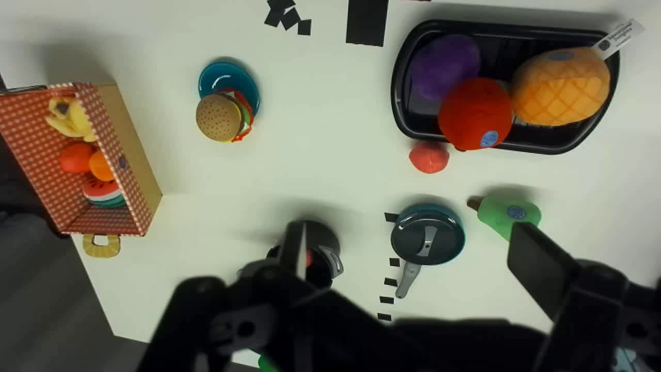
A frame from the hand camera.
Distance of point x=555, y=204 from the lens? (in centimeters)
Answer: About 56 cm
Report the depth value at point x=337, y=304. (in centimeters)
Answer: About 9 cm
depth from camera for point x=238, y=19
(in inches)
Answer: About 21 in
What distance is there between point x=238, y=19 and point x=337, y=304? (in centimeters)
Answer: About 52 cm
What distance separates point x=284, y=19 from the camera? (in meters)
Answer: About 0.51 m
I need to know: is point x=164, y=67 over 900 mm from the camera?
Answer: No
